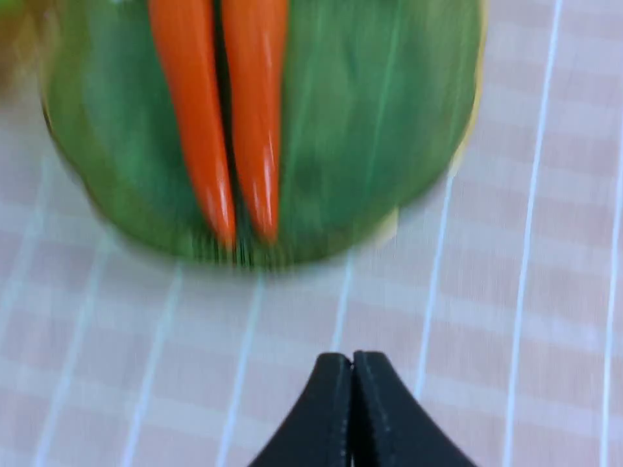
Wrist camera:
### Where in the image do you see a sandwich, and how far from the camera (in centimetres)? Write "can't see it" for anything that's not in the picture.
can't see it

### Does this frame include the carrots?
Yes.

### What's the range from the camera to the point at (21,301)? Give it in centimetres.
Around 34.3 centimeters.

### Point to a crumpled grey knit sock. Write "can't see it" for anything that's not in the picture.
can't see it

### Estimate the camera's range to the point at (333,438). Give it in centimetres.
About 8.3 centimeters from the camera.

